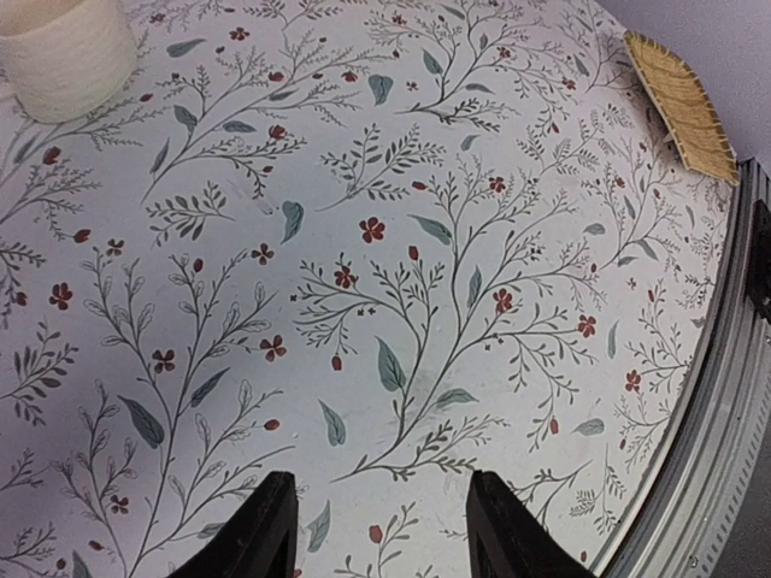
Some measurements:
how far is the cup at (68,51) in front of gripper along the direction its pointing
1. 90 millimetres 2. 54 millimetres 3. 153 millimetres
3.
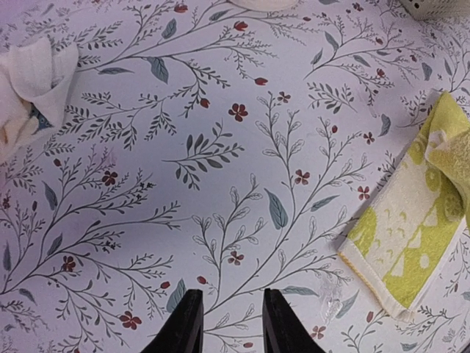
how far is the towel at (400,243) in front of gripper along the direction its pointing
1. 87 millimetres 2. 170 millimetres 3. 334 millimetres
1.
